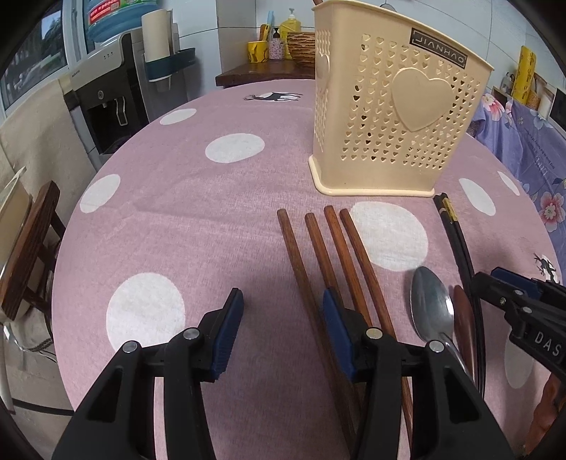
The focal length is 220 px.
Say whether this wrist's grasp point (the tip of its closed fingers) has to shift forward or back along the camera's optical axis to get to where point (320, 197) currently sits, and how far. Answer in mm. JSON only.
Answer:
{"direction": "forward", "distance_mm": 47}

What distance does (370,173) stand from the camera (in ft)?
0.542

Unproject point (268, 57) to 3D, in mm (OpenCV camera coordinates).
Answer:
(-64, -771, 689)

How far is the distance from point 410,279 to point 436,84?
0.461 ft

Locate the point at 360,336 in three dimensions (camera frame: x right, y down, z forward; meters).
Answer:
(0.028, 0.036, 0.070)

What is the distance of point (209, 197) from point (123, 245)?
90mm

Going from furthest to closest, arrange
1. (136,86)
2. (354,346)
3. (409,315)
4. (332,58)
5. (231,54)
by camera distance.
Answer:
(231,54)
(136,86)
(409,315)
(332,58)
(354,346)

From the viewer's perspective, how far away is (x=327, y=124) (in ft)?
0.442

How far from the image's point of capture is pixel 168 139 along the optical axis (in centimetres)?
25.5

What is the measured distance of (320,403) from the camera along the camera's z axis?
0.090 meters

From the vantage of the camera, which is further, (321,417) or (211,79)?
(211,79)

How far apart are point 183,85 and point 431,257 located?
88.8cm

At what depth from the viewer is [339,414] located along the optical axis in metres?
0.085

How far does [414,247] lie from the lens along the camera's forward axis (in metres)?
0.148

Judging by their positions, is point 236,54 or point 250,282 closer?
point 250,282

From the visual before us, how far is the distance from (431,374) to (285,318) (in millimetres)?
87

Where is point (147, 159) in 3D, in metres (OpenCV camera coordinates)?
(-0.175, -0.100, 0.226)

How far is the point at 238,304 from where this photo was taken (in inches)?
4.35

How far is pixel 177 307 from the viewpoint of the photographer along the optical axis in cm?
12.1

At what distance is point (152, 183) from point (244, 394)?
0.211m

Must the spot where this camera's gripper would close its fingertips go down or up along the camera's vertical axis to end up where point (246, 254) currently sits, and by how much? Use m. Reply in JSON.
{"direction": "up", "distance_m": 0.023}

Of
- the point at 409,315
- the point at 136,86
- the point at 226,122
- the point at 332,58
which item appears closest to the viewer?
the point at 332,58

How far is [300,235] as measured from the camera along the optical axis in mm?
155

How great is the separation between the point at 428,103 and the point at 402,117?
25mm

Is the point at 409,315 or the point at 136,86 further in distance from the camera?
the point at 136,86

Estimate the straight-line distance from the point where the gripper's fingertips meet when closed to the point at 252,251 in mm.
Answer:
37

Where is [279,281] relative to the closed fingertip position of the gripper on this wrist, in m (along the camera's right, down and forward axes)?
(-0.002, -0.007, 0.003)
